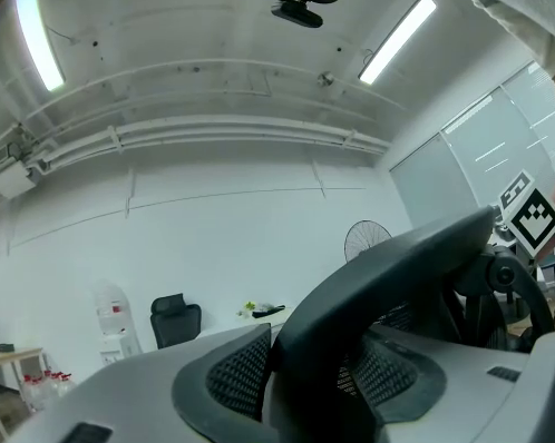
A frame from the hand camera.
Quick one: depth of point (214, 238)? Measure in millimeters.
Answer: That's 1994 mm.
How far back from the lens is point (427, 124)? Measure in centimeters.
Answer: 199.3 cm, roughly.
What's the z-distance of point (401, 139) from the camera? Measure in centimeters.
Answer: Depth: 249.1 cm.
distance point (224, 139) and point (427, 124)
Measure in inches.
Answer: Estimated: 123.5 in.
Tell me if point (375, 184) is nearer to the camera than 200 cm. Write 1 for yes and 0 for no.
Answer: 0
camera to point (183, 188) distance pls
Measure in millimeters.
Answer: Point (183, 188) sits about 2225 mm away.
